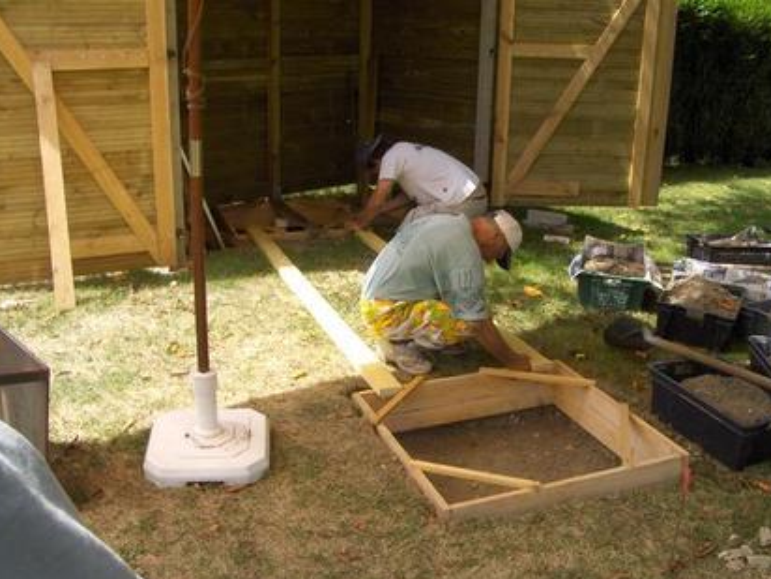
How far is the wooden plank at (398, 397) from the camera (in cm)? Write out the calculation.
Edges: (371, 424), (424, 375)
Physical size: about 38.7 cm
Apparent size = sqrt((424 - 371)^2 + (424 - 375)^2) = 72 px
Focal length: about 920 px
Distance from the camera = focal length * physical size / apparent size = 920 * 38.7 / 72 = 494.5 cm
